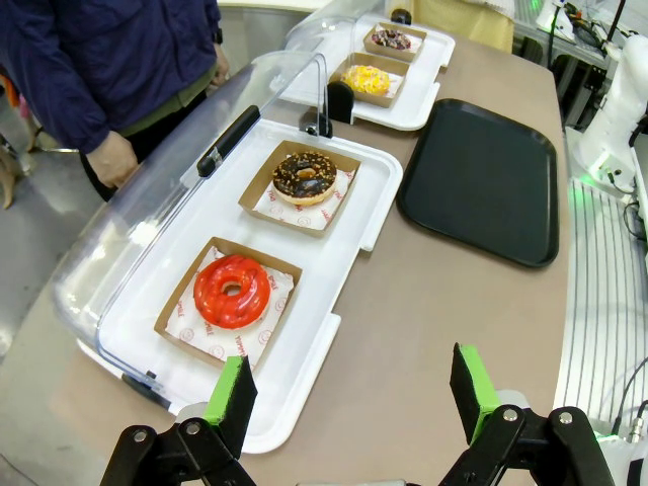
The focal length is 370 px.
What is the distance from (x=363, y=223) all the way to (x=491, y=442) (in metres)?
0.437

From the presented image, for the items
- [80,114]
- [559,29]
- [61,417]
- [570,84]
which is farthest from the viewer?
[570,84]

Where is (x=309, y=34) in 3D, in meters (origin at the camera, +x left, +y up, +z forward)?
(0.022, 0.322, 0.490)

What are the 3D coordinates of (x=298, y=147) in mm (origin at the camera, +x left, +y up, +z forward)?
(40, 158, 559)

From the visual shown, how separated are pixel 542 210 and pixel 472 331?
0.880 feet

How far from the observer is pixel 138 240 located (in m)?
0.270

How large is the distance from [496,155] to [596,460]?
62.8cm

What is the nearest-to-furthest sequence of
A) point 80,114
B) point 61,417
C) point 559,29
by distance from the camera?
1. point 61,417
2. point 80,114
3. point 559,29

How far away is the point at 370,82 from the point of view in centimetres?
64.4

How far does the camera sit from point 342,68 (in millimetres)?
691

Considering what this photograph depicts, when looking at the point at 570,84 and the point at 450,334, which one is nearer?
the point at 450,334

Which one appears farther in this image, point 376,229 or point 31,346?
point 31,346

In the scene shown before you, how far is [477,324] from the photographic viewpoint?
43.0 cm

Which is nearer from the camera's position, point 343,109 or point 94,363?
point 94,363

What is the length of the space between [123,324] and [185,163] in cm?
24.8

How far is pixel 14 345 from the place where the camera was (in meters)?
1.257

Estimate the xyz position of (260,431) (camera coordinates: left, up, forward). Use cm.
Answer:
(6.7, -19.5, 35.4)

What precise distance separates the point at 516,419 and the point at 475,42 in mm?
1077

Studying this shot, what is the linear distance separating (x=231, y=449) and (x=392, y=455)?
1.020 ft

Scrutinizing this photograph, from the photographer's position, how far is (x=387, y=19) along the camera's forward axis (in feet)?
2.896

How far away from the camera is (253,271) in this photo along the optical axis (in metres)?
0.428

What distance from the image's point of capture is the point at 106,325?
42.0cm

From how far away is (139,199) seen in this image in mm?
292
